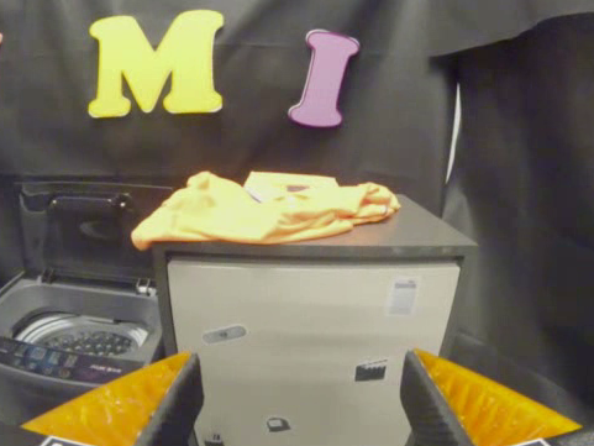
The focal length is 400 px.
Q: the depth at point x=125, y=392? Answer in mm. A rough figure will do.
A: 114
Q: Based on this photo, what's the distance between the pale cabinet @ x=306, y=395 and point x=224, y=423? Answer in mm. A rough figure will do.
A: 143
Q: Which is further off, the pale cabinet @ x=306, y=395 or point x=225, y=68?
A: point x=225, y=68
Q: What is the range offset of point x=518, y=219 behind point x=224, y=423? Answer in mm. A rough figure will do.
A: 278
